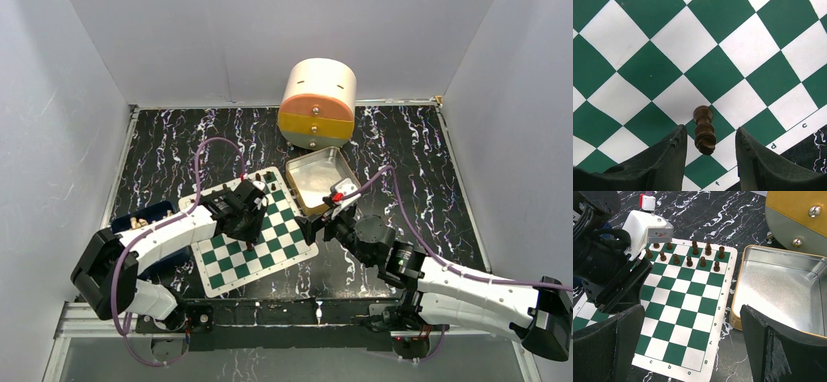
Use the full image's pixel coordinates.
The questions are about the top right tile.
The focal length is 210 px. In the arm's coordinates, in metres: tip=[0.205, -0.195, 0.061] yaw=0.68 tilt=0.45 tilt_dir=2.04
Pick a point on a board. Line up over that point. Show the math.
Board: at (652, 73)
Going straight down, the gripper lands at: (708, 121)
Gap right in the picture ≈ -0.044 m
Gap up in the picture ≈ 0.029 m
Picture right, in the arm's axes = (cos(yaw), sin(yaw)) = (cos(0.68), sin(0.68)) = (0.778, 0.629)
Picture up, in the arm's axes = (-sin(yaw), cos(yaw)) = (-0.629, 0.778)
Move = gap right × picture right + gap up × picture up = -0.044 × (0.778, 0.629) + 0.029 × (-0.629, 0.778) = (-0.052, -0.005) m
Goal = tip + move = (0.205, -0.195) + (-0.052, -0.005) = (0.153, -0.200) m
Length of the move = √((-0.052)² + (-0.005)²) = 0.052 m
Lined up to begin with (within 0.02 m)? 0.052 ≥ 0.02, so no
